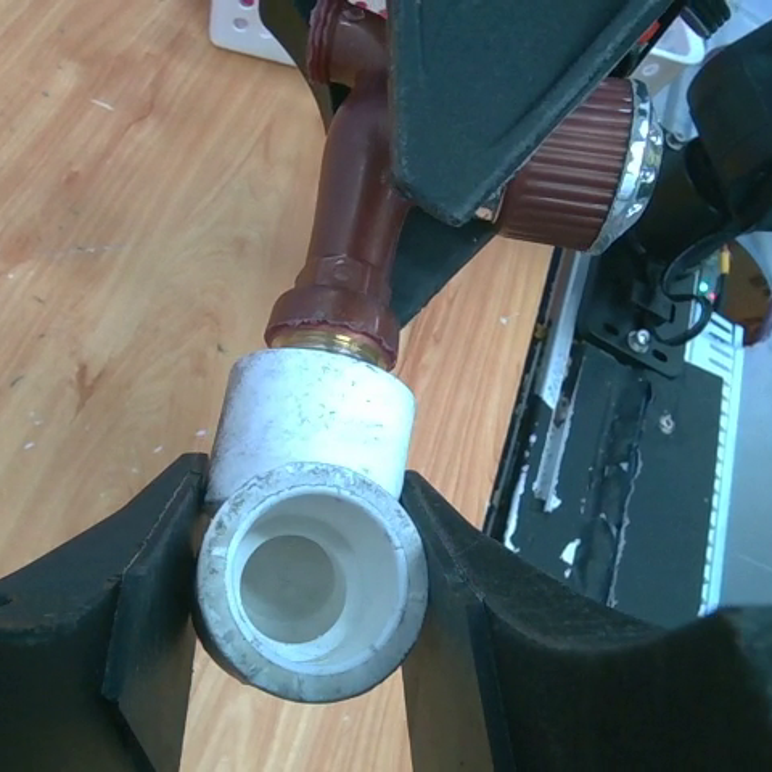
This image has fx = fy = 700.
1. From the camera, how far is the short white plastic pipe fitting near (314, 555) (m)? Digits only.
0.105
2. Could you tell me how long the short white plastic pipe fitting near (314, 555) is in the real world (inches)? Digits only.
2.2
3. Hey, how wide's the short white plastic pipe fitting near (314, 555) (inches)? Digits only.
1.2
